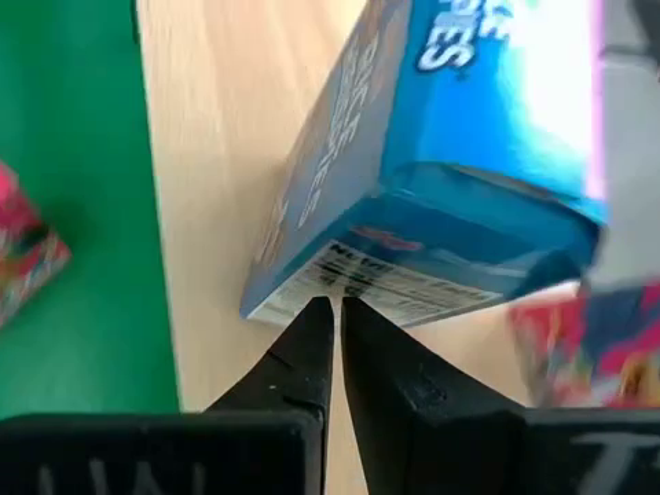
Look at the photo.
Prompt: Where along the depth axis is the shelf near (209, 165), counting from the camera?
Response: 18.3 cm or so.

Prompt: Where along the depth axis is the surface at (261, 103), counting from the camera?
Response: 19.9 cm or so.

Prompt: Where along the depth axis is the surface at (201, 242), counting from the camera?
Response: 17.4 cm or so.

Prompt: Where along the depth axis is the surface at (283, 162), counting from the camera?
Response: 19.5 cm or so.

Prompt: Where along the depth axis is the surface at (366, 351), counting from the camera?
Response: 8.0 cm or so.

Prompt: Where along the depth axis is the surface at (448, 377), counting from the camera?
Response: 6.9 cm or so.

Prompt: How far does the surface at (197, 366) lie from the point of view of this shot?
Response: 16.1 cm or so.

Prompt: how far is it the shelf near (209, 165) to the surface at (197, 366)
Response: Best guess: 8.1 cm.

